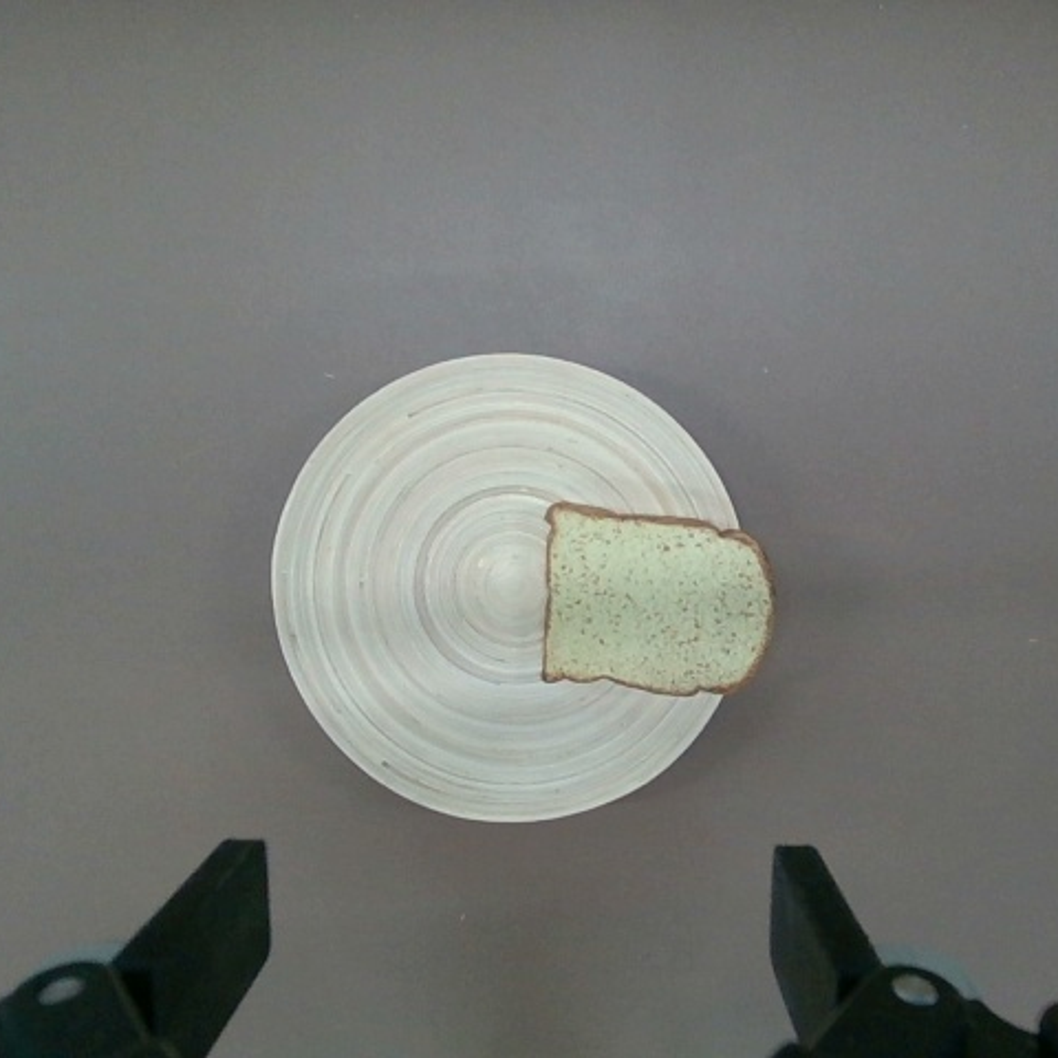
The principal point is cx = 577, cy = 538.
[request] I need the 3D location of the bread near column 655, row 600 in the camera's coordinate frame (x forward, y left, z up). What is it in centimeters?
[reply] 52.8, -4.8, -3.8
